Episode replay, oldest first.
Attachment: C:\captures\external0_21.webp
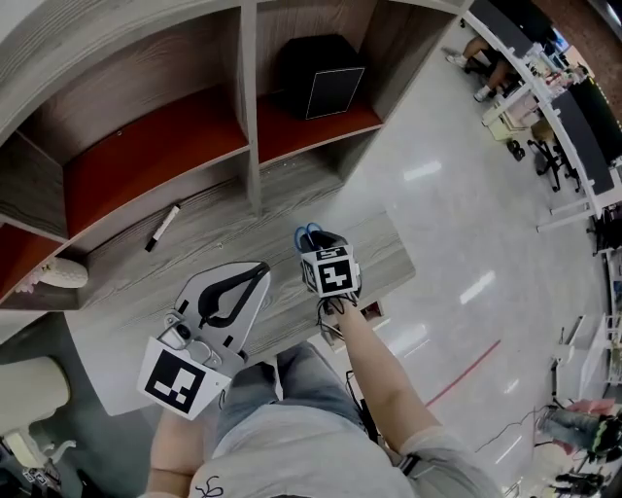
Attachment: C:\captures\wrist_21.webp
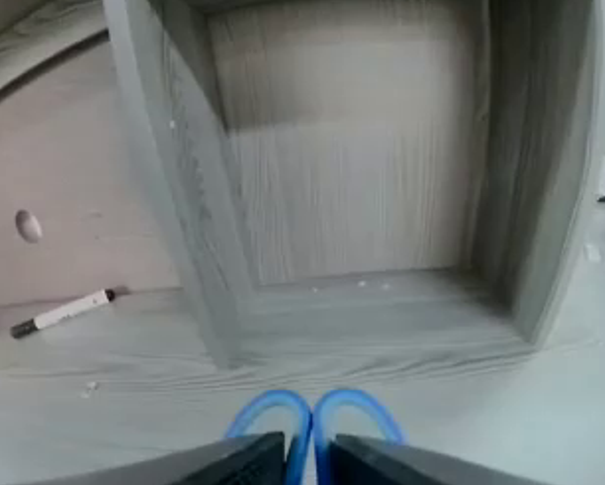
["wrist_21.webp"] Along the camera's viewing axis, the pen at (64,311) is 31 cm out.
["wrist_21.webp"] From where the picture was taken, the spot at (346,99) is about 25 cm away.
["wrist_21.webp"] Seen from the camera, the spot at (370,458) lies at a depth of 8 cm.
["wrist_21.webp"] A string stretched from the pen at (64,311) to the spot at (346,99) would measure 39 cm.
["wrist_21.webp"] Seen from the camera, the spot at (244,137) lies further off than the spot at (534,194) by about 8 cm.
